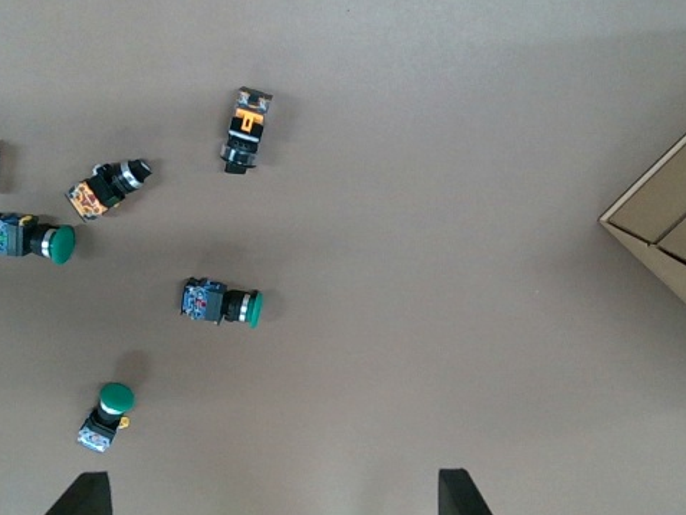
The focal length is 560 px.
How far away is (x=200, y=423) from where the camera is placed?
0.63m

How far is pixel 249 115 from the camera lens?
48.9cm

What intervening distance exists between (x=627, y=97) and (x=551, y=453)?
0.41 m

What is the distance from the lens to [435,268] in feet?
1.91

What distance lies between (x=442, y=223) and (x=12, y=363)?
1.607 ft

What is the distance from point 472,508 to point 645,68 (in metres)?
0.52

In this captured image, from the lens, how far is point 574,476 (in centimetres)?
68.2

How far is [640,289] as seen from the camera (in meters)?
0.60

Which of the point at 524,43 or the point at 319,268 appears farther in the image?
the point at 319,268

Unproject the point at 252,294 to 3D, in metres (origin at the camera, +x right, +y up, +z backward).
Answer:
(-0.093, -0.038, -0.564)

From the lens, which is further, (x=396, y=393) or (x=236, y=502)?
(x=236, y=502)

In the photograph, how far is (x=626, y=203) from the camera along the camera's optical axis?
555mm

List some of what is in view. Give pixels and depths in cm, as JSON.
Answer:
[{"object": "scattered green-capped push buttons", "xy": [222, 302], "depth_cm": 55.0}]

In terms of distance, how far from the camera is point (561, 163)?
0.55m

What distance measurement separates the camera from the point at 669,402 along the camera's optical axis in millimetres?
652

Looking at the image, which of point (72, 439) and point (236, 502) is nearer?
point (72, 439)

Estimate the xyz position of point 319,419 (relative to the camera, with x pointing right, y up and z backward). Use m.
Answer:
(-0.027, -0.187, -0.636)

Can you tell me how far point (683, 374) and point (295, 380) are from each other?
43.9cm
